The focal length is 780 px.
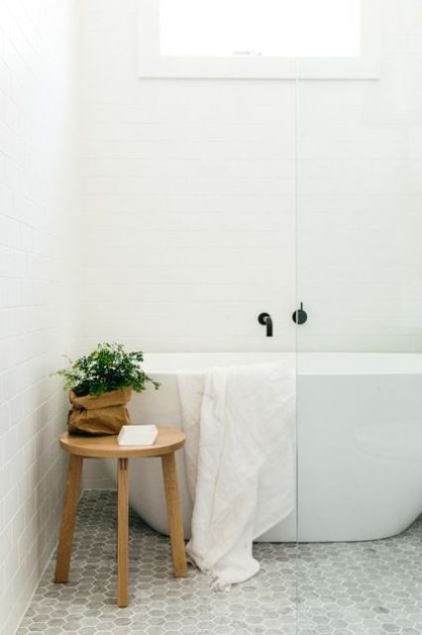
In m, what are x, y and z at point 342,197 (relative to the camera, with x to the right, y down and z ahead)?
(0.30, -0.27, 1.77)

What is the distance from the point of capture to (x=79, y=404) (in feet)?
8.87

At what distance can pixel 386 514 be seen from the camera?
5.38 ft

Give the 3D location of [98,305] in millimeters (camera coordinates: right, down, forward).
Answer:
(-548, -60, 3809)

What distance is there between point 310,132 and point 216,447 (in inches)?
51.3

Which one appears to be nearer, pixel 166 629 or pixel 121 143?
pixel 166 629

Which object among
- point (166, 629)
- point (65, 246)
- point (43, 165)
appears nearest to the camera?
point (166, 629)

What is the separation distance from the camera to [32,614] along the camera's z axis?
7.77 ft

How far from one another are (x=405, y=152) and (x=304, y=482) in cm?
97

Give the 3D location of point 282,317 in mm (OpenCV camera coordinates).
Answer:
(352, 2, 3834)

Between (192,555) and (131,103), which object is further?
(131,103)

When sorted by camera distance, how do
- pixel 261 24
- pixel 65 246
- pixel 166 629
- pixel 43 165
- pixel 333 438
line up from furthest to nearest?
pixel 261 24 > pixel 65 246 > pixel 43 165 > pixel 166 629 > pixel 333 438

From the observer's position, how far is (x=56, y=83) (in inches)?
122

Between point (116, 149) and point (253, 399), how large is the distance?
1.59 meters

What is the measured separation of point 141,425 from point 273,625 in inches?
36.2

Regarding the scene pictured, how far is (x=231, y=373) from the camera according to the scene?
113 inches

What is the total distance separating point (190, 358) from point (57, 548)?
4.14 feet

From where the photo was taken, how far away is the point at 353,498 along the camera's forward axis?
1.93 metres

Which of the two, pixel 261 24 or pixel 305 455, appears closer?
pixel 305 455

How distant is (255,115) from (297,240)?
188 cm

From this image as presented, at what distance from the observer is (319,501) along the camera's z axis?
203 cm

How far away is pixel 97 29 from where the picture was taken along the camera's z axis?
3.79 metres

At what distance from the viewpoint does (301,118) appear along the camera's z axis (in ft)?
6.77
